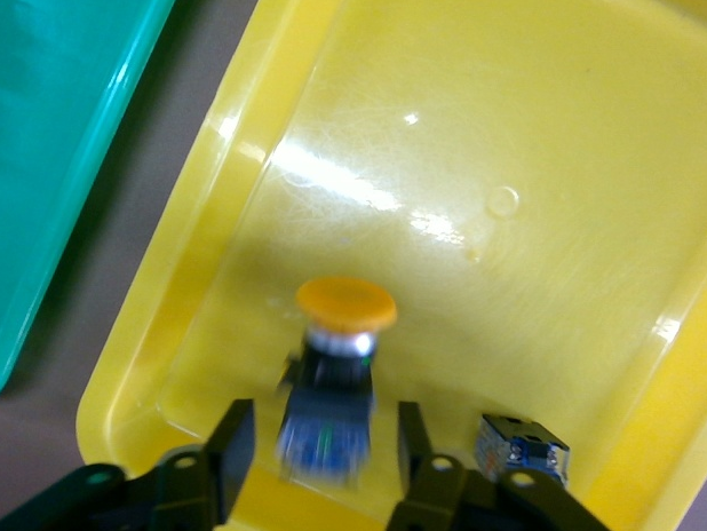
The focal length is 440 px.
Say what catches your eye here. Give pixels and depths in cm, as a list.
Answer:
- yellow-capped button [332,383]: 17.2 cm

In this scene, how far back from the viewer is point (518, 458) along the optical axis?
0.189m

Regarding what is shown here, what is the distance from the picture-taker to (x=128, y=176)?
210 mm

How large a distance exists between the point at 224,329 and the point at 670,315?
0.718 feet

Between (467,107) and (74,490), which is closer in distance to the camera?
(74,490)

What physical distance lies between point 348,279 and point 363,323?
4.6cm

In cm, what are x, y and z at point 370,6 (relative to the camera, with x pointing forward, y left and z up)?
(20.1, -0.8, 11.9)

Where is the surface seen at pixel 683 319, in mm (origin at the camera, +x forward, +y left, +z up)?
(214, -162, -27)

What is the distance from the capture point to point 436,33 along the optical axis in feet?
0.665

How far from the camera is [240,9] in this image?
20.2cm

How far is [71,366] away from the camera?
0.219 meters

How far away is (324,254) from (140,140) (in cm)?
10.2

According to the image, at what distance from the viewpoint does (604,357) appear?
0.710 ft

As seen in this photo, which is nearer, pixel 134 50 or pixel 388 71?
pixel 134 50

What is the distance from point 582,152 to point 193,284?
19.2cm

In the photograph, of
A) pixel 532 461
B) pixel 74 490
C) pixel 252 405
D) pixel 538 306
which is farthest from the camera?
pixel 538 306

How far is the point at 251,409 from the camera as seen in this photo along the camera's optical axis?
154 millimetres

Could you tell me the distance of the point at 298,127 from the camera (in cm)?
20.6
